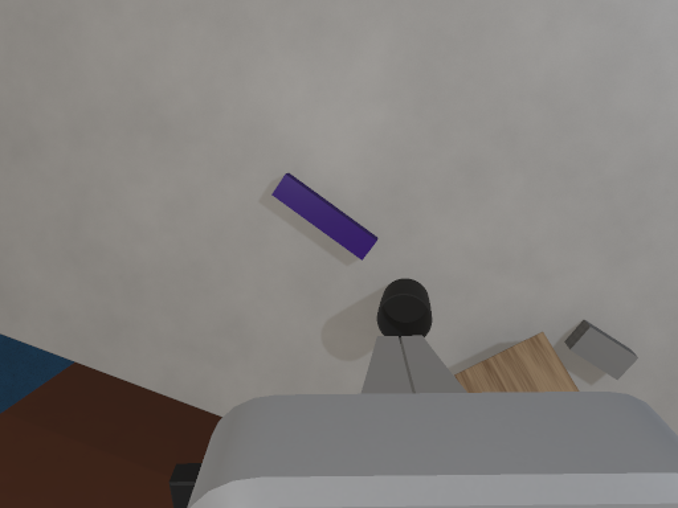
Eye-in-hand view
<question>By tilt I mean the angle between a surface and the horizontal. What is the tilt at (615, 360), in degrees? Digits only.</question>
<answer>0</answer>
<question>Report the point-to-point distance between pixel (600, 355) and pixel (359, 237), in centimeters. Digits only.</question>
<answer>19.7</answer>
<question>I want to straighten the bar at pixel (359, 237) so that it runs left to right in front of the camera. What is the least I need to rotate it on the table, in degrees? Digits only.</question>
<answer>35</answer>
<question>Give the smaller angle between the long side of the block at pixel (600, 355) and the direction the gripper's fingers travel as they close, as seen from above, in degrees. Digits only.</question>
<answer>32</answer>
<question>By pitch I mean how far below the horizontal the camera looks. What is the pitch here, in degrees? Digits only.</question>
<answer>73</answer>
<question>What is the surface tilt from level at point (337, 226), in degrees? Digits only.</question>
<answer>0</answer>
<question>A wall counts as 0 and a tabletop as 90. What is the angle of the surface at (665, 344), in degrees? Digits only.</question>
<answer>90</answer>
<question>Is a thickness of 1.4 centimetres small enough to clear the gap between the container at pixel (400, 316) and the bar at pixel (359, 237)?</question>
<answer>yes</answer>
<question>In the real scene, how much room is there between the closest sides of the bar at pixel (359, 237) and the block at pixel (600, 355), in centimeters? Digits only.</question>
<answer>16.4</answer>
